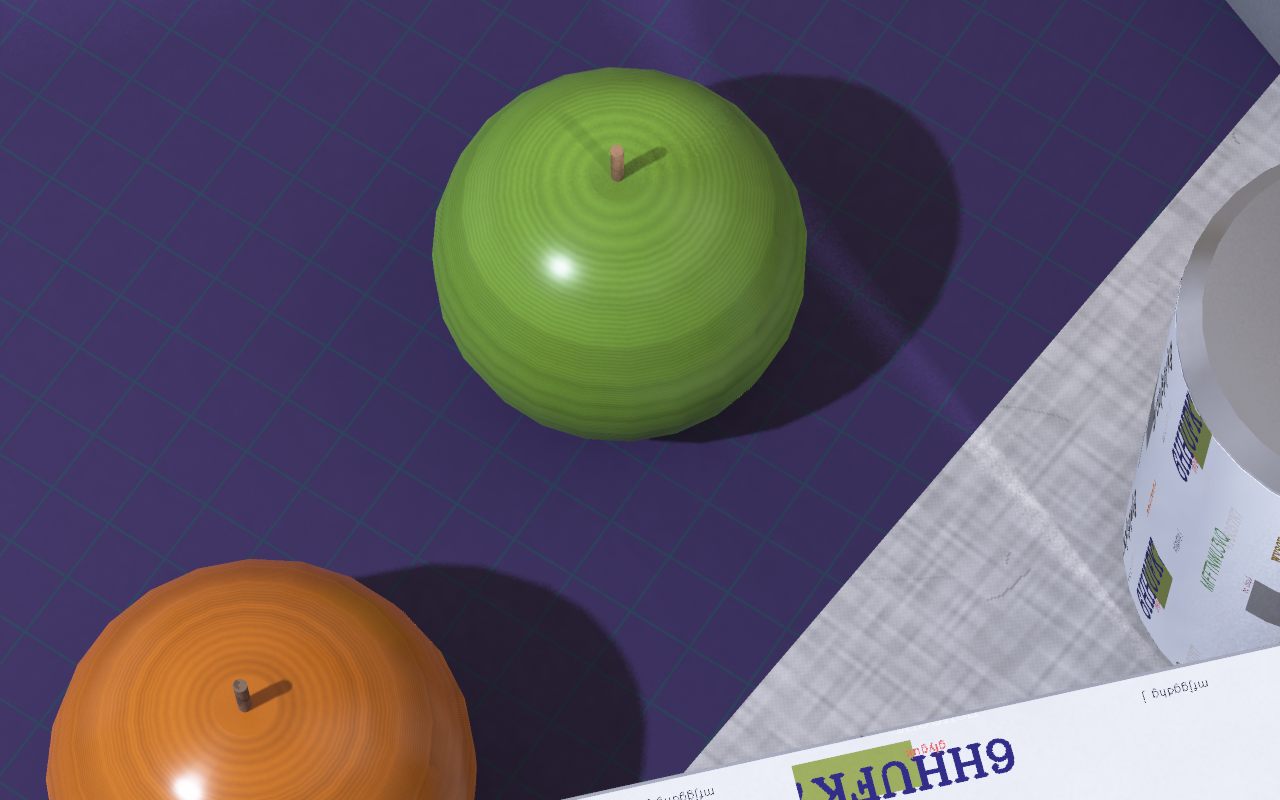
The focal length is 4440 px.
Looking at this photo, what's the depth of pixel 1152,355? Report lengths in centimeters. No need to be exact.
88 centimeters
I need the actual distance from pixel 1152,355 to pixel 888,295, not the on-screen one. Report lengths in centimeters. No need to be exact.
5 centimeters
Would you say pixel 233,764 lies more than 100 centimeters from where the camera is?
no
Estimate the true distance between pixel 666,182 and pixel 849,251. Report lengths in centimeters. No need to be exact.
8 centimeters
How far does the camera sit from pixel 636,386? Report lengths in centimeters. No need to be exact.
83 centimeters
